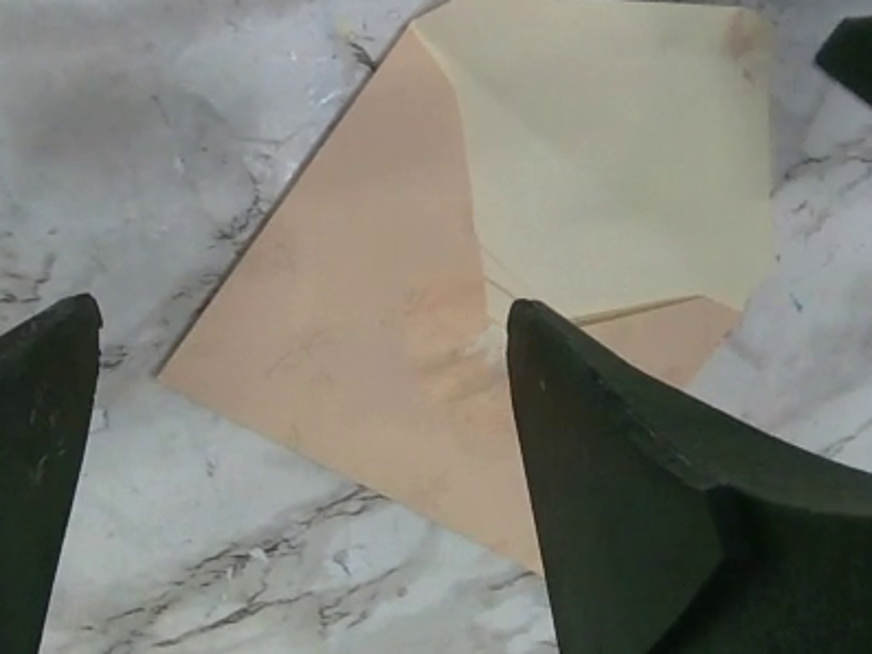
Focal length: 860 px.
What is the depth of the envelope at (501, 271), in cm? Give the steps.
Real span ~ 16.9 cm
Opposite edges: (353, 479), (689, 7)
Apparent span = sqrt((689 - 353)**2 + (479 - 7)**2) = 579 px
Depth = focal length * real span / apparent span = 860 * 16.9 / 579 = 25.1 cm
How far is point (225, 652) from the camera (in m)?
0.260
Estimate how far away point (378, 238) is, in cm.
23.3
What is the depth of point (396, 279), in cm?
23.9
